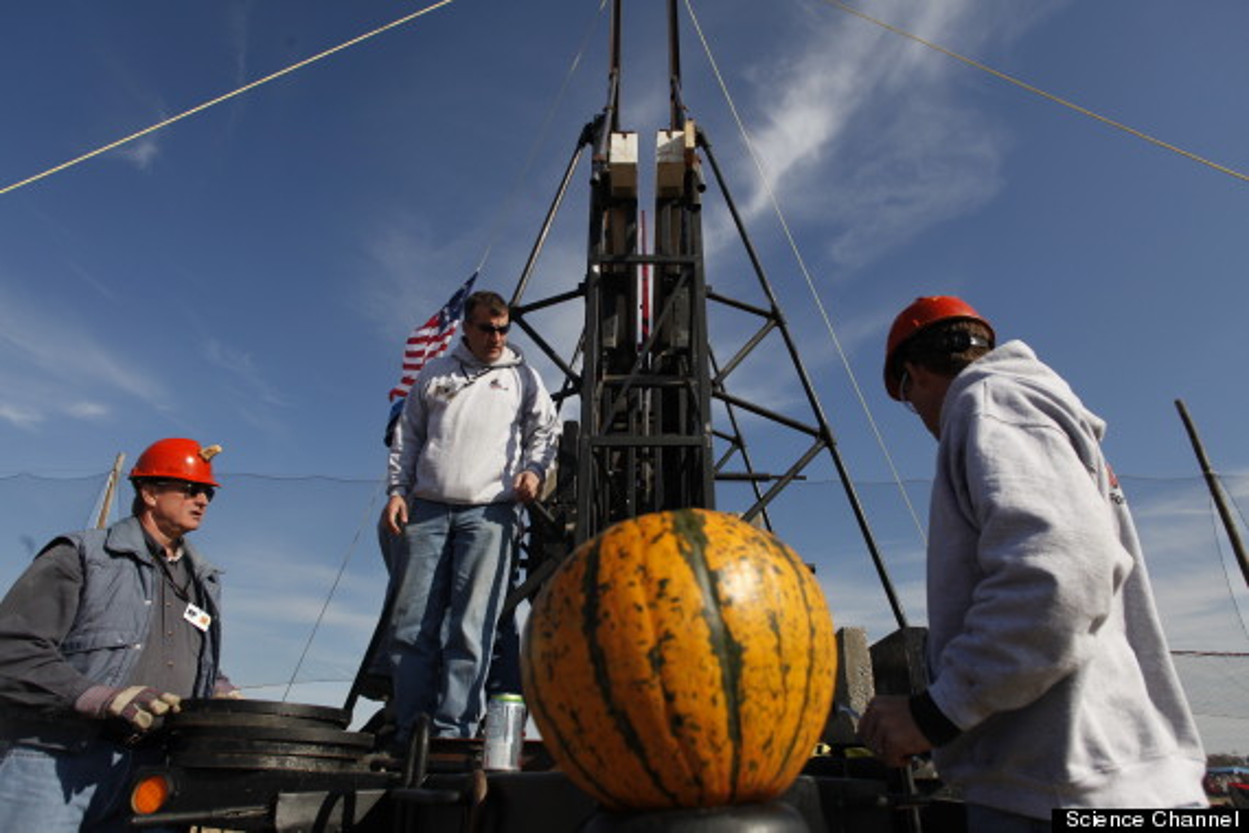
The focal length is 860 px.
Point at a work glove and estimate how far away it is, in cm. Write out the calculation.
Pixel: (141, 706)
Edge pixels: (104, 709), (180, 702)
Apparent size = √((180 − 104)² + (709 − 702)²) = 76 px
Real size ≈ 18.7 cm
Depth = focal length × real size ÷ apparent size = 860 × 18.7 ÷ 76 = 211.6 cm
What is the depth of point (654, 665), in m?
1.05
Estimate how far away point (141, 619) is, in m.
2.39
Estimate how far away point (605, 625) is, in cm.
108.3
